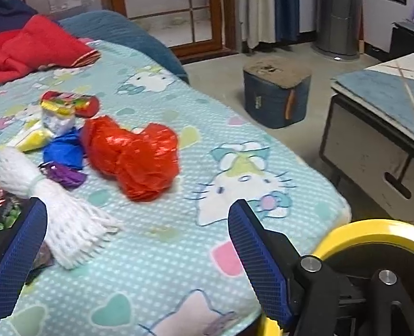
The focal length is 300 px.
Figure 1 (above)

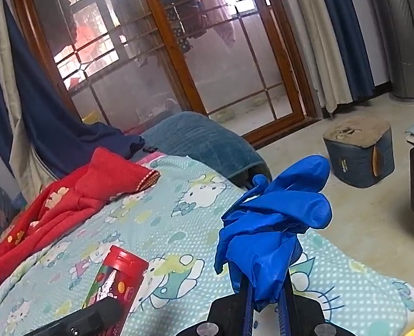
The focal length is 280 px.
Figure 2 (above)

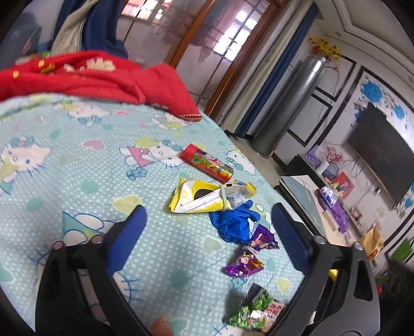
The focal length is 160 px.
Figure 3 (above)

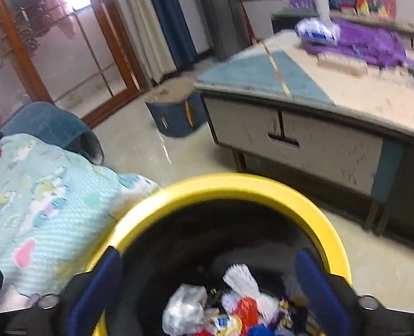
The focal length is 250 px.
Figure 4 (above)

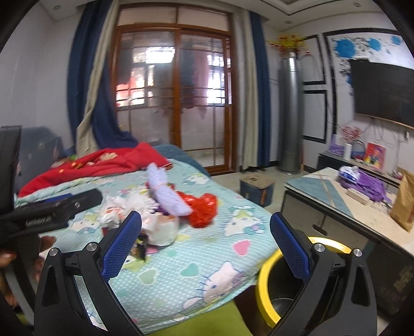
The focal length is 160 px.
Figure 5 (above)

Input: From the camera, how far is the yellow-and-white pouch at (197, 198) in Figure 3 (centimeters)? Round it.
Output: 20 cm
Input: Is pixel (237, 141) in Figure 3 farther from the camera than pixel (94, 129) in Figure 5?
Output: yes
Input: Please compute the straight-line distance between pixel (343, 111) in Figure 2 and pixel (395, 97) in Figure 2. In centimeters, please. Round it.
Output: 49 cm
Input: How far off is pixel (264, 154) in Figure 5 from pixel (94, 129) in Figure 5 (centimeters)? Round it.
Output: 212 cm
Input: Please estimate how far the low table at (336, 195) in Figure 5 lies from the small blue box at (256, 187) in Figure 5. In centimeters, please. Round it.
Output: 71 cm
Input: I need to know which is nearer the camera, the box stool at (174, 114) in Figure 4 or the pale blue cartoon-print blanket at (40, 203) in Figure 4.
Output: the pale blue cartoon-print blanket
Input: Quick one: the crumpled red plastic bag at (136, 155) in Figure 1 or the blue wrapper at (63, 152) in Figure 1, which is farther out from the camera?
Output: the blue wrapper
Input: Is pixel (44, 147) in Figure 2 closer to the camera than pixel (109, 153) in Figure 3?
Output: no
